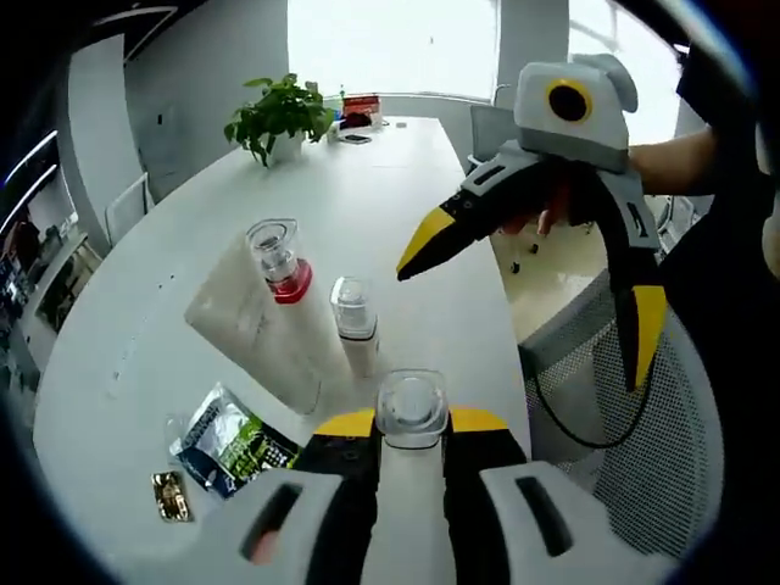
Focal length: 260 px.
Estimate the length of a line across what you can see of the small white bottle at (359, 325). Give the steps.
Physical size ≈ 3.1 cm
Edges: (338, 331), (377, 321)
Size in pixels = √((377 − 338)² + (331 − 321)²) = 40 px
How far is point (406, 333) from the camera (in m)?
0.300
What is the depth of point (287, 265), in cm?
16.8
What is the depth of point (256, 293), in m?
0.129
